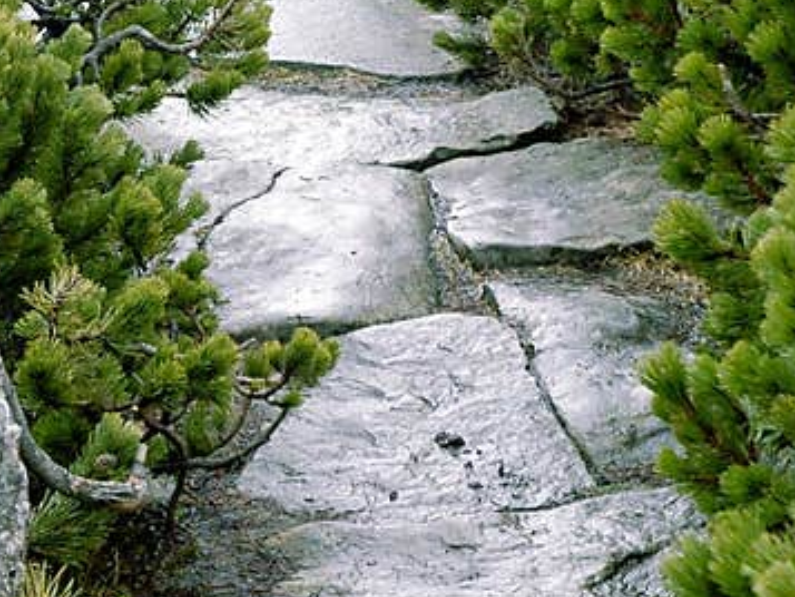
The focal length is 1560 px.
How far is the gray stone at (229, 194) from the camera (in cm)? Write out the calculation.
Endpoints: (180, 246), (279, 167)
True size: about 35.4 cm
Size in pixels = sqrt((279 - 180)^2 + (246 - 167)^2) = 127 px
Distance = focal length * true size / size in pixels = 1560 * 35.4 / 127 = 434.8 cm
